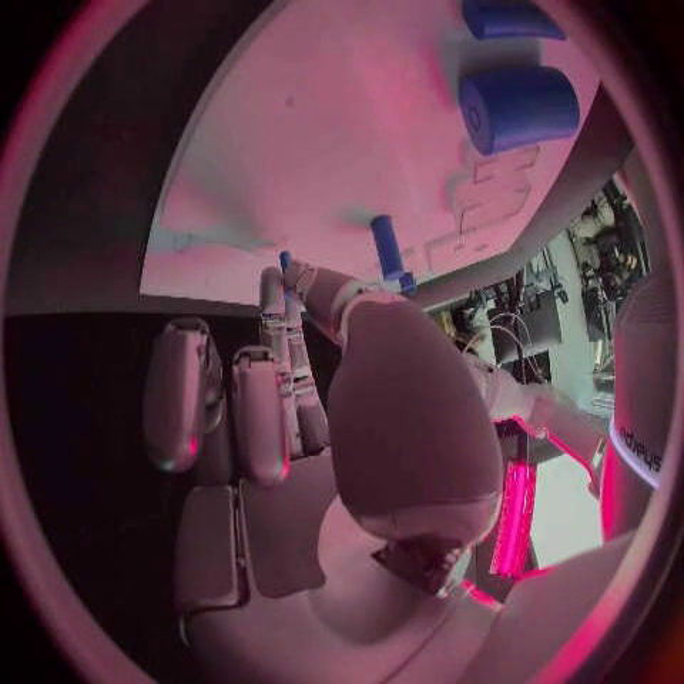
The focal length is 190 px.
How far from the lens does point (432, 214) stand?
149mm

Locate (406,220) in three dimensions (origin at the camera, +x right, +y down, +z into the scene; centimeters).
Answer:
(6.4, -8.8, 15.4)

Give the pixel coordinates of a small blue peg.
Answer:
(285,262)

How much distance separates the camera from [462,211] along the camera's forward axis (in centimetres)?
12.1

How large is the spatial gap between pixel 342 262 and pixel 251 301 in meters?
0.129

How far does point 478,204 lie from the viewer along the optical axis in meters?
0.112

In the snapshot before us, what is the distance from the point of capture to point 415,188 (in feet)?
0.388

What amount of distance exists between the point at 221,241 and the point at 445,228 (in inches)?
8.36

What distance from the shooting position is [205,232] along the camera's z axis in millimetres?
107

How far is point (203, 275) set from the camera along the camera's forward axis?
0.153 m

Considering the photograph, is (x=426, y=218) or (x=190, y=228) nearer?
(x=190, y=228)

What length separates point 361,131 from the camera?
0.246ft

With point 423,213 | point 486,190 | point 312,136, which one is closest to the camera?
point 312,136

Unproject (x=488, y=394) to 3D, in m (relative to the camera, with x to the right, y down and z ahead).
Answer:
(0.310, 0.086, 0.314)

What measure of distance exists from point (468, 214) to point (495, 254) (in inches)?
9.41

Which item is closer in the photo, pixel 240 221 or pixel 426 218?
pixel 240 221

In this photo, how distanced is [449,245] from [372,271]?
0.105 metres

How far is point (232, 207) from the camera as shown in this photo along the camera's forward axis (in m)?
0.099
